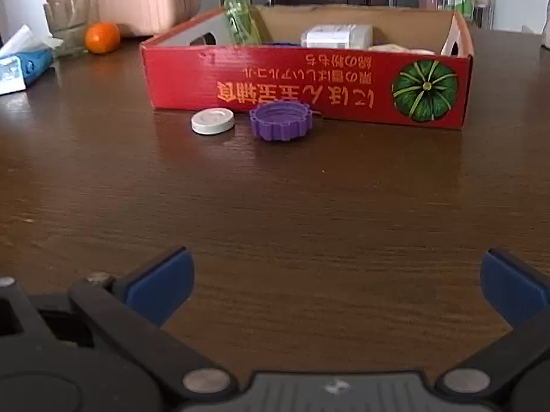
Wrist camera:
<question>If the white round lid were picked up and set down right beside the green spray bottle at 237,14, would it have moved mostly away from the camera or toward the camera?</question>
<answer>Away from the camera</answer>
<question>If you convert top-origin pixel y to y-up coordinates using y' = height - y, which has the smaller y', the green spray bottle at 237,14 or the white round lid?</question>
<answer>The white round lid</answer>
